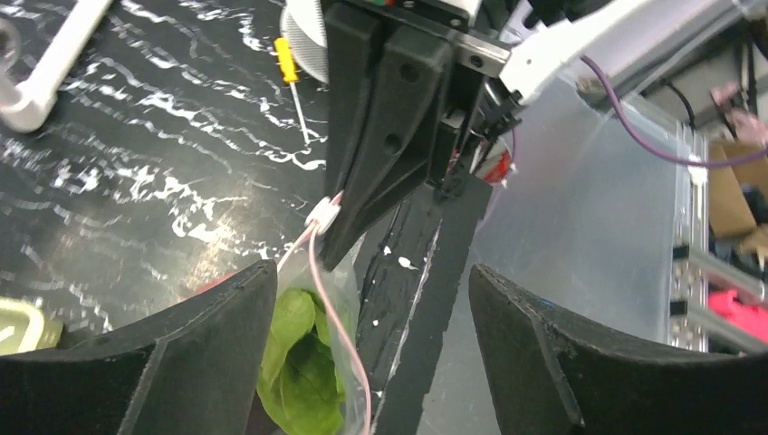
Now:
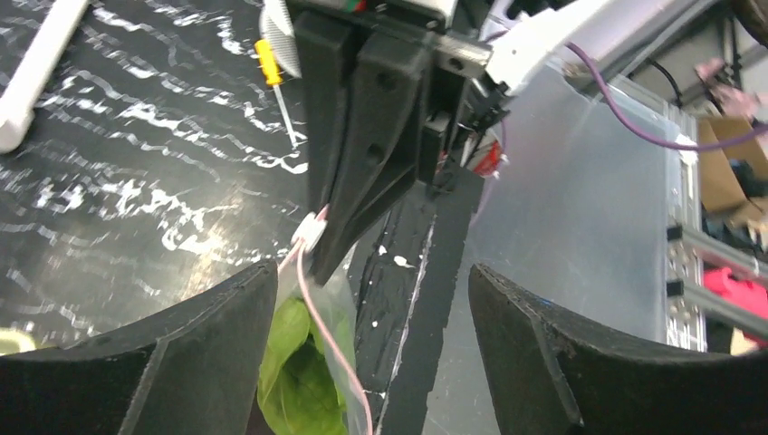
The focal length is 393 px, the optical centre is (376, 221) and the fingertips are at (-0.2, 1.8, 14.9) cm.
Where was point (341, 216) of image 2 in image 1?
[354, 202]
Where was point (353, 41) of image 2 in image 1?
[381, 33]
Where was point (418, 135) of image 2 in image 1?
[434, 130]
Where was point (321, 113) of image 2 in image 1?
[343, 102]
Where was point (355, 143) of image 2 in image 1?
[374, 132]
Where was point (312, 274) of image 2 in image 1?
[322, 258]
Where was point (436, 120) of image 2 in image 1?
[452, 117]
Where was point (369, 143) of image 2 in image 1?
[386, 133]
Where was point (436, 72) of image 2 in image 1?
[456, 69]
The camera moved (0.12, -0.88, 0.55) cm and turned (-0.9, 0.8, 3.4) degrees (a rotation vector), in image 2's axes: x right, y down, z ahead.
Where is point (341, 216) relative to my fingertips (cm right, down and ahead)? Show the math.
In image 1: (354, 202)
Lens distortion: small
Without the rotation = (354, 202) rotated by (0.9, -0.8, -3.4) degrees = (347, 197)
Disparity in y = 197 - 216 = -19 px
Pixels from centre = 197 - 221 = -24 px
Depth = (focal length * move down - pixels from centre * move ahead) / disparity = (393 * (-0.88) - (-24) * 0.55) / (-19) = (-345.84 - (-13.2)) / (-19) = -332.64 / (-19) = 17.5 cm
Right of the camera = (x - centre x) * depth / focal length = (341 - 376) * 17.5 / 393 = -1.6 cm
Down from the camera = (y - centre y) * depth / focal length = (216 - 221) * 17.5 / 393 = -0.2 cm
Offset = (right, down, depth) - fingertips = (-1.6, -0.2, 17.5) - (-0.2, 1.8, 14.9) = (-1.4, -2.0, 2.6) cm
Between the fingers? no
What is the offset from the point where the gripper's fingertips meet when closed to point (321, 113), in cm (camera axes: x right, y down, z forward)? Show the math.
In image 1: (343, 102)
Lens distortion: small, but the shift is too small to rely on once the turn is undone
Depth ≈ 16.0 cm
Right of the camera = (x - centre x) * depth / focal length = (321 - 376) * 16.0 / 393 = -2.2 cm
Down from the camera = (y - centre y) * depth / focal length = (113 - 221) * 16.0 / 393 = -4.4 cm
Offset = (right, down, depth) - fingertips = (-2.2, -4.4, 16.0) - (-0.2, 1.8, 14.9) = (-2.0, -6.2, 1.1) cm
Between the fingers? no
